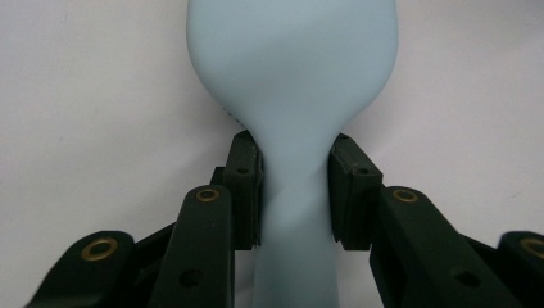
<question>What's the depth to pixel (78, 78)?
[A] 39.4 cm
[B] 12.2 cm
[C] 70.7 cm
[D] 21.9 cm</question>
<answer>[B]</answer>
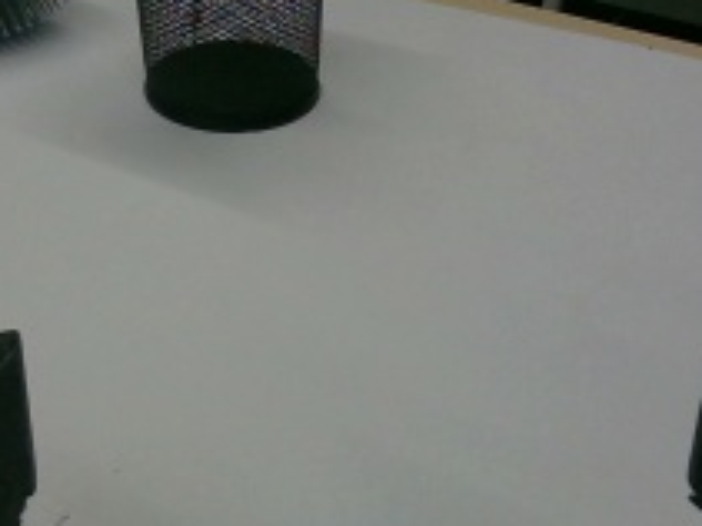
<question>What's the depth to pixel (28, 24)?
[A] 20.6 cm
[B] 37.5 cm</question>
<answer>[B]</answer>
